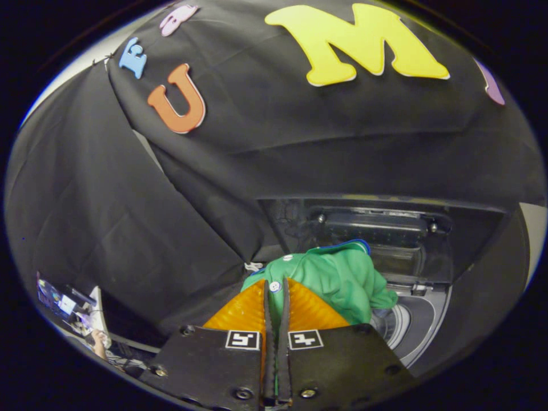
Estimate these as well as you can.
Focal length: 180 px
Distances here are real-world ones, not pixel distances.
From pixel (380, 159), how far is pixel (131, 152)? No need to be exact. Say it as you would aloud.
Ninety-seven centimetres.
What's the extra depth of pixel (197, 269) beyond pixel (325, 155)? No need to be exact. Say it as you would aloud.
Fifty-five centimetres.
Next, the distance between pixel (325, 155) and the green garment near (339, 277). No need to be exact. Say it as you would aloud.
Forty-five centimetres.
